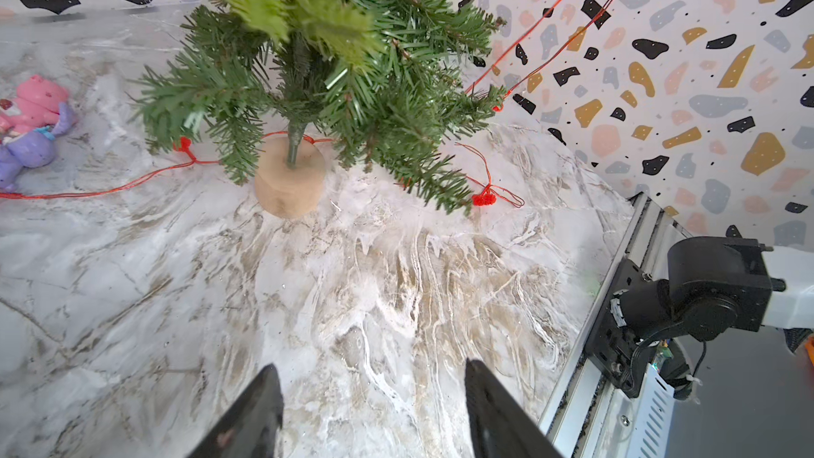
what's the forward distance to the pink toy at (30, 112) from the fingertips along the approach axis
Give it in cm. 23.8
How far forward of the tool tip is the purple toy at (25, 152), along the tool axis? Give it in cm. 19.5
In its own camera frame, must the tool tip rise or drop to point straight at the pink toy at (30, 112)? up
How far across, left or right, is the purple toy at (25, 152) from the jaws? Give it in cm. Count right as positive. -30.7
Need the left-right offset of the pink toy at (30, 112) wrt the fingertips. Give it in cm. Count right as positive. -33.3
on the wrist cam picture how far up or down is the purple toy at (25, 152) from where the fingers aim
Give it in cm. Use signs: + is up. 0.7
